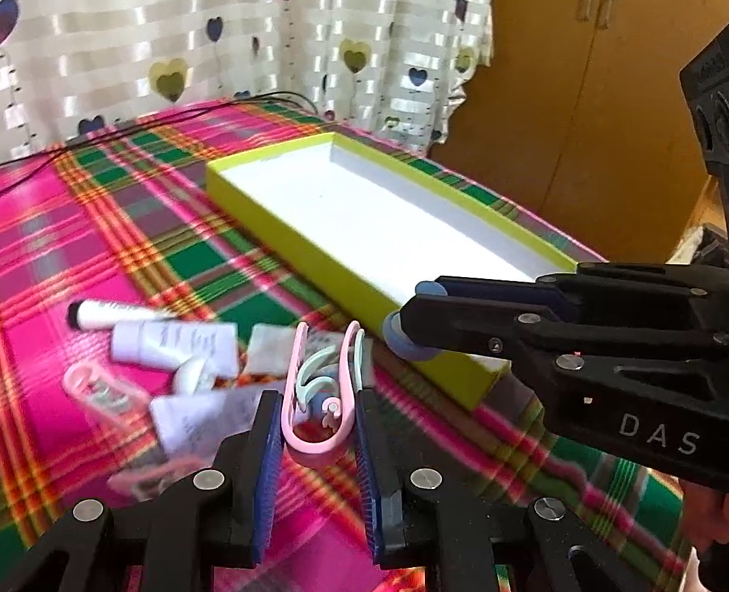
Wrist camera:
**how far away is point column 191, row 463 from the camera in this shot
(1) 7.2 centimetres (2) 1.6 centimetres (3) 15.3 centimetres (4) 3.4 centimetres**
(3) 15.3 centimetres

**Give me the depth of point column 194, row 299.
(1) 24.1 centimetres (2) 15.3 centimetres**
(1) 24.1 centimetres

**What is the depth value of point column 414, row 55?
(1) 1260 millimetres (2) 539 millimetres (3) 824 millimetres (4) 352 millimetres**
(3) 824 millimetres

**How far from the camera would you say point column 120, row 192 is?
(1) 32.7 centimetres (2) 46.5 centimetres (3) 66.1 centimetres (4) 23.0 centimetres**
(1) 32.7 centimetres

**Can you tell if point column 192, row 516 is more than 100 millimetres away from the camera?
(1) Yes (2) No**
(2) No

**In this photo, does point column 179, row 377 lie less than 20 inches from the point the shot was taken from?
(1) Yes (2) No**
(1) Yes

